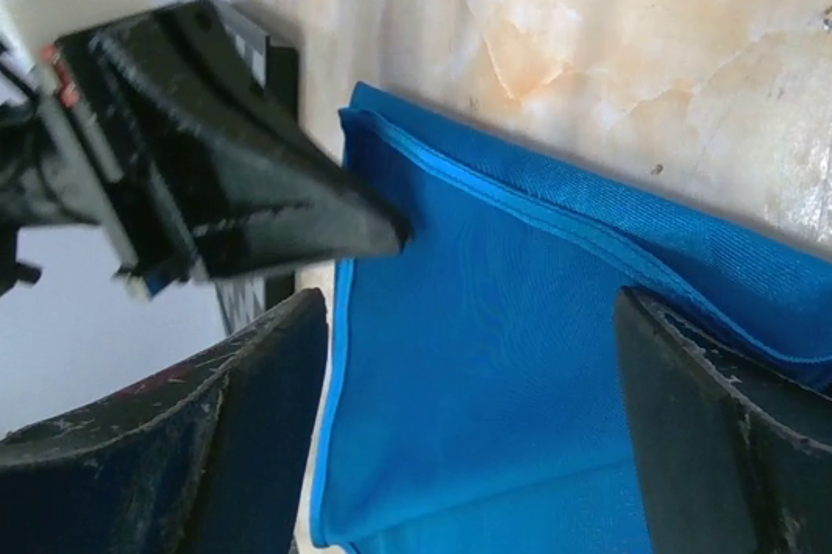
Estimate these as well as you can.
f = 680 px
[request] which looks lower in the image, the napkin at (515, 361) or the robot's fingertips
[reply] In the image, the napkin at (515, 361) appears lower than the robot's fingertips.
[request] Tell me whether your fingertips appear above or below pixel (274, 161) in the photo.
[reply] In the photo, the fingertips are below pixel (274, 161).
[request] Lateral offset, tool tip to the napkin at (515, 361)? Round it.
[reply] Estimate: 0.01 metres right.
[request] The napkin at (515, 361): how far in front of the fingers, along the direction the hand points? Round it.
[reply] Close to 0.01 metres.
